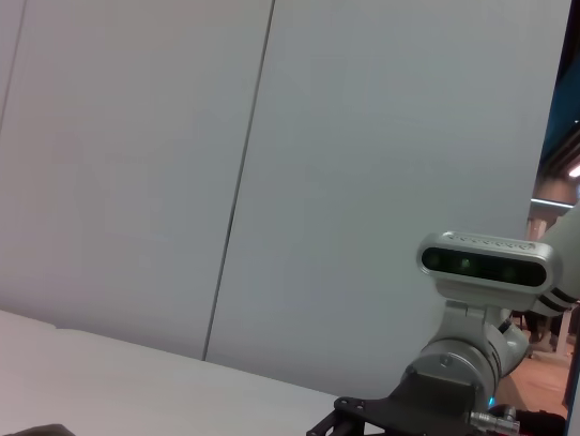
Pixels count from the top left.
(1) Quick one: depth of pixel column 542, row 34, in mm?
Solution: Approximately 820 millimetres.
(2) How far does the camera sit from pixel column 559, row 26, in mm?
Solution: I'd estimate 816 millimetres.
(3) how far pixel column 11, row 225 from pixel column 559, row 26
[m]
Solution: Best guess: 0.792 metres.
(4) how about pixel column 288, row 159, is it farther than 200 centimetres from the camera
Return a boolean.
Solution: false
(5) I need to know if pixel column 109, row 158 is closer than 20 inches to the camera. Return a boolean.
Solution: false
